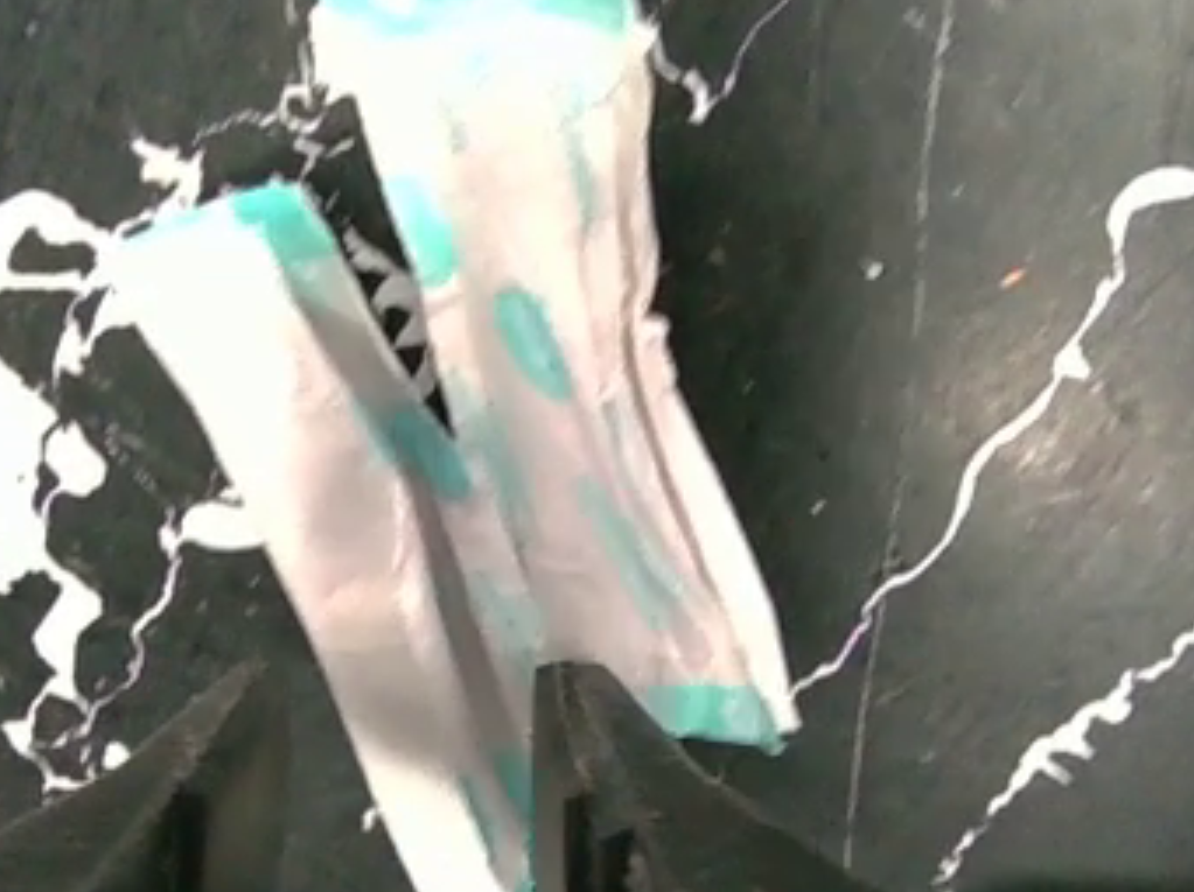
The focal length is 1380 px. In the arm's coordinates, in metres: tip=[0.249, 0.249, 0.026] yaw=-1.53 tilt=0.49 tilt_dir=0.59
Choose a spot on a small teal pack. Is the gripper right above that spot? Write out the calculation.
Small teal pack: pixel (530, 533)
Spot straight below the gripper: (407, 685)
Gap right in the picture ~ 0.013 m
Gap up in the picture ~ 0.020 m
Picture right, in the arm's axes = (cos(yaw), sin(yaw)) = (cos(-1.53), sin(-1.53)) = (0.041, -0.999)
Picture up, in the arm's axes = (-sin(yaw), cos(yaw)) = (0.999, 0.041)
Move = gap right * picture right + gap up * picture up = 0.013 * (0.041, -0.999) + 0.020 * (0.999, 0.041) = (0.021, -0.012) m
Goal = tip + move = (0.249, 0.249) + (0.021, -0.012) = (0.270, 0.237) m
Length of the move = sqrt(0.021**2 + (-0.012)**2) = 0.024 m
Lined up (within 0.02 m)? 0.024 >= 0.02, so no
